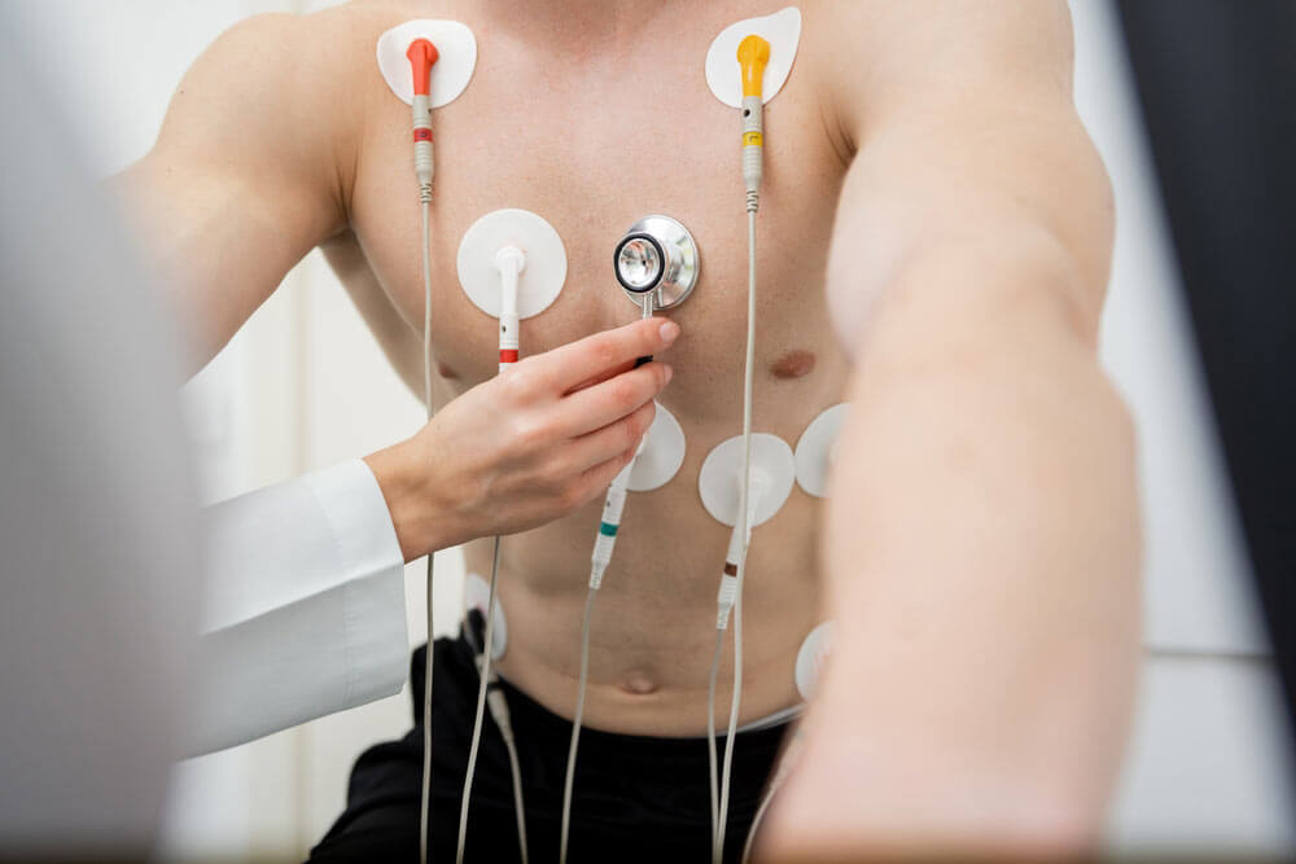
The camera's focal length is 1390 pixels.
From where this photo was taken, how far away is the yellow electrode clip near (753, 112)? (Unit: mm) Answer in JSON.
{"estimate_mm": 756}
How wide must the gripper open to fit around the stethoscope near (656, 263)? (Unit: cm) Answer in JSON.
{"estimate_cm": 4.9}
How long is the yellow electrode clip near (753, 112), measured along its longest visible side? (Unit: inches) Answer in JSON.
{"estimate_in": 3.8}
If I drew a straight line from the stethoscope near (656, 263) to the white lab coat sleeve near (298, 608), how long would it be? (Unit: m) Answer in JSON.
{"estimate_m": 0.271}
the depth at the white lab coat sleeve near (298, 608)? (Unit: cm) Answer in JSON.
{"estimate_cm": 75.1}
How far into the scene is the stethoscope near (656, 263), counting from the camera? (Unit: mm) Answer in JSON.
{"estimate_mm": 765}
